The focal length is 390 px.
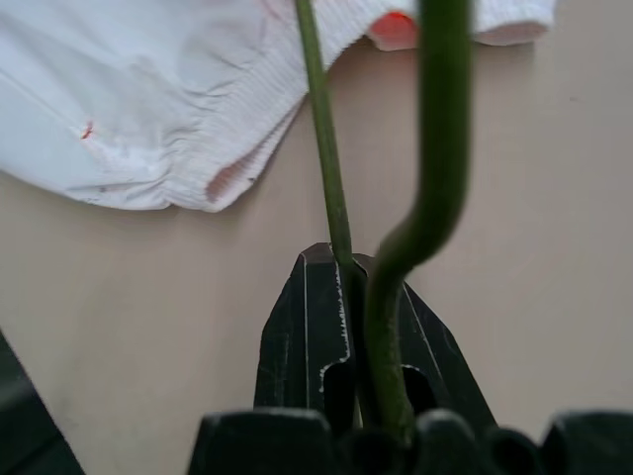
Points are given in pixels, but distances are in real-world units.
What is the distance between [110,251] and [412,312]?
156 millimetres

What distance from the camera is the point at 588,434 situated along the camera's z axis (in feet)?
0.148

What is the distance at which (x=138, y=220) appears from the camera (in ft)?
0.597

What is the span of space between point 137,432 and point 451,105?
186mm

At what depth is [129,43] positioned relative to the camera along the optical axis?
0.622ft

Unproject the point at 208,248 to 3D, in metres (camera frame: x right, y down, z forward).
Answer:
(-0.048, 0.006, 0.183)

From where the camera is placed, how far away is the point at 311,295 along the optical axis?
69mm

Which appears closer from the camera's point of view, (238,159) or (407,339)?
(407,339)

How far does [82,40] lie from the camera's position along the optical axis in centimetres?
18.9

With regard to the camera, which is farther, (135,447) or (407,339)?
(135,447)

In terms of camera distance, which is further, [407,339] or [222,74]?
[222,74]

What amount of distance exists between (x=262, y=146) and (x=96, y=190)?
76 mm

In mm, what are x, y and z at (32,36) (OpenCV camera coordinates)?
(-135, -97, 186)

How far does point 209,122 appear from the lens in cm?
18.4

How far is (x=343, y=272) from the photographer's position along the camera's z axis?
0.076m

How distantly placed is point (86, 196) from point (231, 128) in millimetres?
71

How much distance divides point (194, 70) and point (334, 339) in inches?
6.66

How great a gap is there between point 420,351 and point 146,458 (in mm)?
168

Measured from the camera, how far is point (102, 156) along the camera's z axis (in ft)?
0.584

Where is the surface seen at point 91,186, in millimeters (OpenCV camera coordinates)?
(-97, -22, 170)

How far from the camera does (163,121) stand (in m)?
0.185
